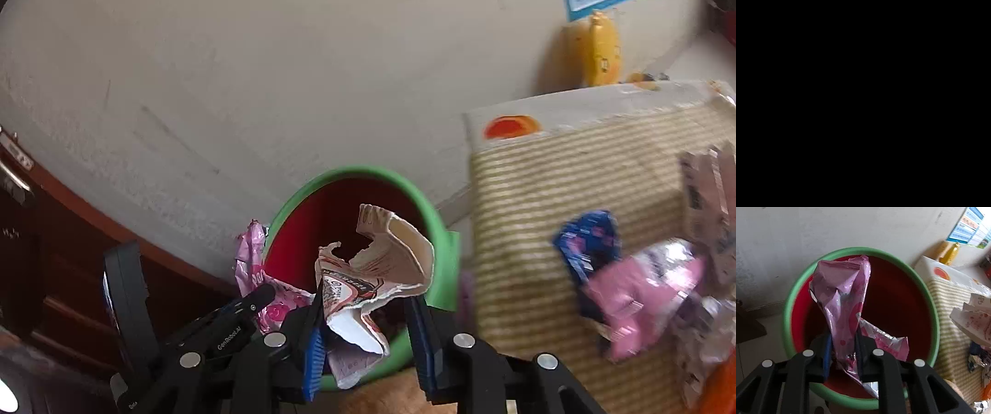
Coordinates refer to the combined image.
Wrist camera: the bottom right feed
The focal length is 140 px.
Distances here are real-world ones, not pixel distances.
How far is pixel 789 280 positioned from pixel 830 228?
0.243m

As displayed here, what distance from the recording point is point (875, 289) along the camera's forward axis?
299mm

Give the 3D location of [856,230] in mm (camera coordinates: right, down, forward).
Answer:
(-13, -233, 349)

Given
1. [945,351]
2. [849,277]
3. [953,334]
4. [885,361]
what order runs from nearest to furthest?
1. [885,361]
2. [849,277]
3. [945,351]
4. [953,334]

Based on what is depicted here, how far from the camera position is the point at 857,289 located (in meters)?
0.111

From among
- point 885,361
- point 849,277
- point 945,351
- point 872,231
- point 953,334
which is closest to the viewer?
point 885,361

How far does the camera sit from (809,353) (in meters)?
0.076

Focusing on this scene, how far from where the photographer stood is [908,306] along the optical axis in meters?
0.272

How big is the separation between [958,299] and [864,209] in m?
0.343

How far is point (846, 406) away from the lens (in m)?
0.122

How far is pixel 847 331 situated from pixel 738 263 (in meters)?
0.400

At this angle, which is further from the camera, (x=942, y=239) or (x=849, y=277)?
(x=942, y=239)

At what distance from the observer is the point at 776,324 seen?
0.571 metres

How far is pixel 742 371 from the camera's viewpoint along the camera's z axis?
41.5cm

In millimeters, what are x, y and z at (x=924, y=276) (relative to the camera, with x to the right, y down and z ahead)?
(157, -79, 312)

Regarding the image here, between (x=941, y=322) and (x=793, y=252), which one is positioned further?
(x=793, y=252)

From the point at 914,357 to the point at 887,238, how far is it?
39.1 centimetres

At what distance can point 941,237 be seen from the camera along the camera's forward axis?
1.761ft

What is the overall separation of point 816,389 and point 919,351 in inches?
7.01

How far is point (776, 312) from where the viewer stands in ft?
1.848

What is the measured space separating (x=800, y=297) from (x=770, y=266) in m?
0.261

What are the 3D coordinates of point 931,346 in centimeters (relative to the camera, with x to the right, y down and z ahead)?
(11.1, 6.0, 19.7)

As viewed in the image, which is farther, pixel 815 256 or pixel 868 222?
pixel 815 256
